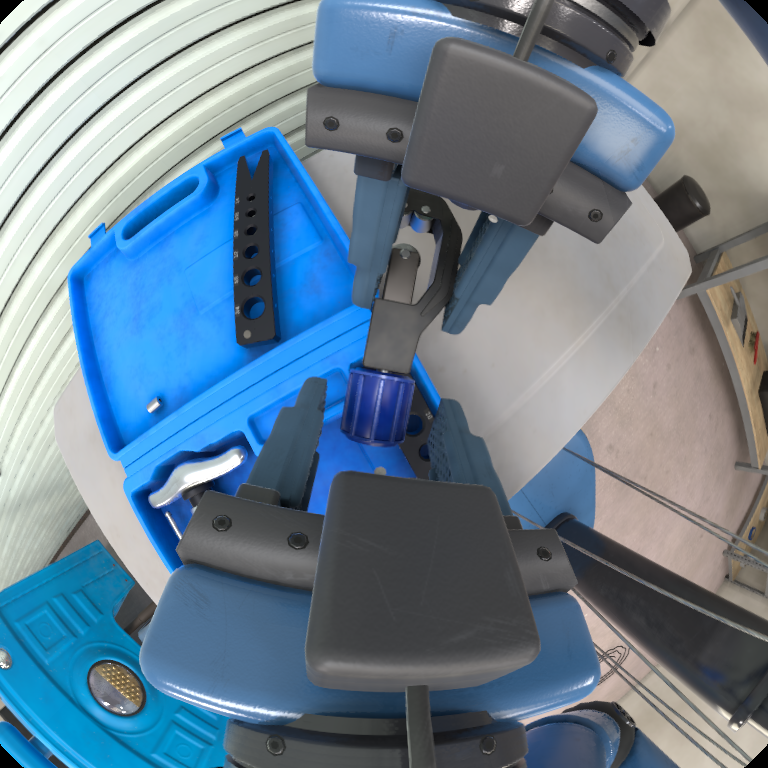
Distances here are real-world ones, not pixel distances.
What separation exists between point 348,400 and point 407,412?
0.097 ft

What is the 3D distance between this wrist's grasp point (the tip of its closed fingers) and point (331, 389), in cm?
9.5

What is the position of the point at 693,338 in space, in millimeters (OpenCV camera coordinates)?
(1770, -260, 1186)

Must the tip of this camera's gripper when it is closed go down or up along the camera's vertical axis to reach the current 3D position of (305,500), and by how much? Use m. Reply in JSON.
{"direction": "down", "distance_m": 0.029}

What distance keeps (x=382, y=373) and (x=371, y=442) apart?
33 millimetres

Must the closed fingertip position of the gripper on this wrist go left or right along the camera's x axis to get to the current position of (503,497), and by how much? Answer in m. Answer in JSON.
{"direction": "right", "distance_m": 0.042}

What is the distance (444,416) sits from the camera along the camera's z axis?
142mm

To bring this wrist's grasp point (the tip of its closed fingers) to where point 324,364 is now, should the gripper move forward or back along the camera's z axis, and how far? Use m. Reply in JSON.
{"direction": "forward", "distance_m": 0.079}

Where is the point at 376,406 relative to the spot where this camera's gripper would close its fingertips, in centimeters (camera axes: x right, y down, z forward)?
(-0.1, -0.4, -1.4)

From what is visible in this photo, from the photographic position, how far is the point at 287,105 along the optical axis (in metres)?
0.351

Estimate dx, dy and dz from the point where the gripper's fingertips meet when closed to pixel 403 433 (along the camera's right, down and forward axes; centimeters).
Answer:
(1.2, 1.0, -0.2)

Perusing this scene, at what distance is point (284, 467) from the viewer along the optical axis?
0.092 meters

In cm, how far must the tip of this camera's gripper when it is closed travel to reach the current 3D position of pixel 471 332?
15.9

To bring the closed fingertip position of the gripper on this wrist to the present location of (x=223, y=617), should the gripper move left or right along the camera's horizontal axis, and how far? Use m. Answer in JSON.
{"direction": "left", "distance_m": 0.027}

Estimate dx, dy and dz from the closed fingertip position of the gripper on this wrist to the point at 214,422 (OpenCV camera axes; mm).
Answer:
(-135, 17, 73)

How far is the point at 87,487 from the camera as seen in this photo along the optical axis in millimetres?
254

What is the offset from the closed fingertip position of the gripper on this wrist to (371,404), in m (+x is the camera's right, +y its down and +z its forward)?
(-0.004, -0.005, -0.012)

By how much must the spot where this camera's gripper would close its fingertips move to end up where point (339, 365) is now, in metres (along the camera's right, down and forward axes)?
(-0.032, -0.028, 0.080)

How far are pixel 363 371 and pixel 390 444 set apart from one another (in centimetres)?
3.7

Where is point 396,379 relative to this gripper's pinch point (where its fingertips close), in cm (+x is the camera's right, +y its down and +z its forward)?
(0.8, -1.6, -1.3)
